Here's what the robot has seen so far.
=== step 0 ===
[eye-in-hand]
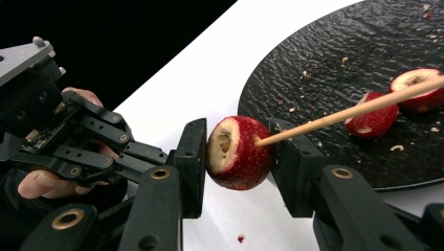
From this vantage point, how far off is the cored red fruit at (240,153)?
8.3 cm
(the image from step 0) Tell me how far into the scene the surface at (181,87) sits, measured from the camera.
41.3 cm
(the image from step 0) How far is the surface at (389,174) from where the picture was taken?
12.8 cm
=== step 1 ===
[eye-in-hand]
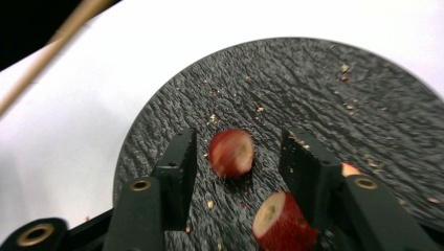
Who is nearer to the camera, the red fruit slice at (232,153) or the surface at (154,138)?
the red fruit slice at (232,153)
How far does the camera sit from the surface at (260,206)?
13.5 cm
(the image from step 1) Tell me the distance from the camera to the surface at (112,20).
38.2 cm
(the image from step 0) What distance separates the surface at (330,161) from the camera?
15.6 cm
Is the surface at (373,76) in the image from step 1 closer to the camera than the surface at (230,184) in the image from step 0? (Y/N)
N
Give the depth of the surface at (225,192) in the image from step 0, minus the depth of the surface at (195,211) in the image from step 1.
6.6 cm
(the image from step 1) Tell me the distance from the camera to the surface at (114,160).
19.8 cm
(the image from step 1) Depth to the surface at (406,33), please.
19.5 cm
